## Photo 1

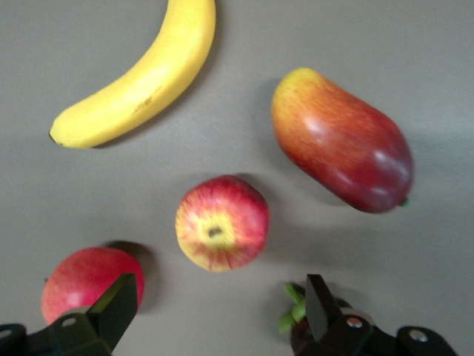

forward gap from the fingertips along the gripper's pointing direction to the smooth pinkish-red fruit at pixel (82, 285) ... 5.3 centimeters.
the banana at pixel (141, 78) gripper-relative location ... Left: 6.4 centimeters; up: 13.5 centimeters; forward: 6.4 centimeters.
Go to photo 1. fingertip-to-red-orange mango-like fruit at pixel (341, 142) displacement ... Right: 7.5 centimeters; up: 8.5 centimeters; forward: 2.7 centimeters.
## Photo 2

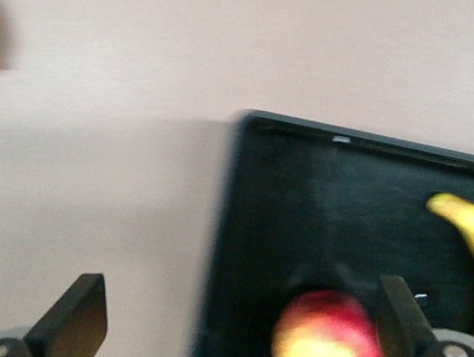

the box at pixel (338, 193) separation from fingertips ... 21.1 centimeters.
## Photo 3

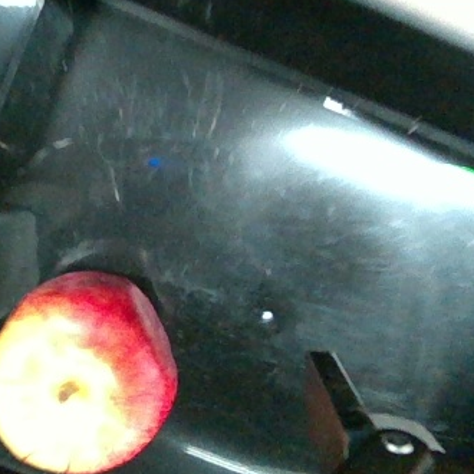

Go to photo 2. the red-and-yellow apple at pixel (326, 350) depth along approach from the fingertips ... 12.9 centimeters.
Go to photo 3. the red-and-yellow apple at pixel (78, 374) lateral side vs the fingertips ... Left.
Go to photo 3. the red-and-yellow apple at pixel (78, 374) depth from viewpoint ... 18.7 centimeters.
